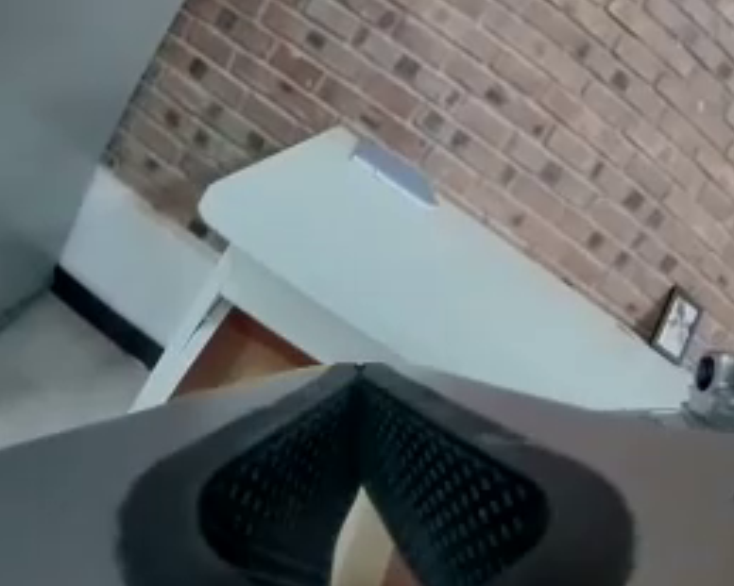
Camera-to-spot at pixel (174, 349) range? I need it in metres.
I'd say 0.357 meters.

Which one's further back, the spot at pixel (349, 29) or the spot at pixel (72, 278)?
The spot at pixel (72, 278) is deeper.

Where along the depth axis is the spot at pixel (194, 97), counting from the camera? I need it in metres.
That's 0.764 meters.

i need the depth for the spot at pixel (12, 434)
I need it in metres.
Depth: 0.694 meters.

